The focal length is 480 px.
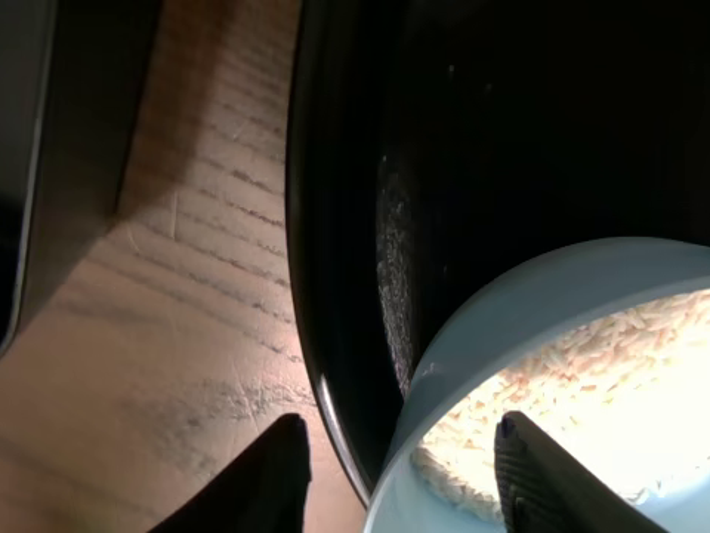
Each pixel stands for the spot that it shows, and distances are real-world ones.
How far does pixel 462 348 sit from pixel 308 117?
0.051 metres

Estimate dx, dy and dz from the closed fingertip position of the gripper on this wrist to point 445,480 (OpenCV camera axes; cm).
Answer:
(1.5, 2.1, 2.6)

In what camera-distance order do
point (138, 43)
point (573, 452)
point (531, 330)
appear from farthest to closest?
point (573, 452)
point (138, 43)
point (531, 330)

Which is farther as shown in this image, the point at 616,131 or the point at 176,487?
the point at 176,487

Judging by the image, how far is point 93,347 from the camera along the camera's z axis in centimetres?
13.3

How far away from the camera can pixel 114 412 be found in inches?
5.59

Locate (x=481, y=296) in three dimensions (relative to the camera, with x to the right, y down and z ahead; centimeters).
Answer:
(2.8, 0.7, 10.4)

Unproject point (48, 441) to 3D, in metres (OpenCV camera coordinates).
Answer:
(-0.089, 0.051, 0.148)

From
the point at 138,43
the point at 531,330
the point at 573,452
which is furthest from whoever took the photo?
the point at 573,452

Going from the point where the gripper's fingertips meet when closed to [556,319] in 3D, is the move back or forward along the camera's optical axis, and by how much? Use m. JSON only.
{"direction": "back", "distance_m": 0.024}

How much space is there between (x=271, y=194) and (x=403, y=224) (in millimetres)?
31

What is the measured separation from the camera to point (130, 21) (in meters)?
0.090

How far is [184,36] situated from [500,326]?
8.4 centimetres

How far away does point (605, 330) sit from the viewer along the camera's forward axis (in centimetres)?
9.8

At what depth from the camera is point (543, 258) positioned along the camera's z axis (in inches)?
4.19

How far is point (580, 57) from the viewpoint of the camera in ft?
0.304

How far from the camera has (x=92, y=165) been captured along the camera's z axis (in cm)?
9.1

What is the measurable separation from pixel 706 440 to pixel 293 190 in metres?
0.118

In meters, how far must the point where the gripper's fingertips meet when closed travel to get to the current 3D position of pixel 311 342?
0.027

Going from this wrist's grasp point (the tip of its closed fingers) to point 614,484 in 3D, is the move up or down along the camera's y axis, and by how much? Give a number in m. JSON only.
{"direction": "down", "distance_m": 0.024}

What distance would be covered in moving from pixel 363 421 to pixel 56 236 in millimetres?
77

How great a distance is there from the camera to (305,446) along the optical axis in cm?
9.6

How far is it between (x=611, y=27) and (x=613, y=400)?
8.2 cm

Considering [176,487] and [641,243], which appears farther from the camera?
[176,487]

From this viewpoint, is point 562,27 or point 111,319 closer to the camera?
point 562,27

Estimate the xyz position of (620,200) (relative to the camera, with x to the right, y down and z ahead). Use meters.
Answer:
(0.060, -0.015, 0.104)

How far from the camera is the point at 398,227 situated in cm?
11.0
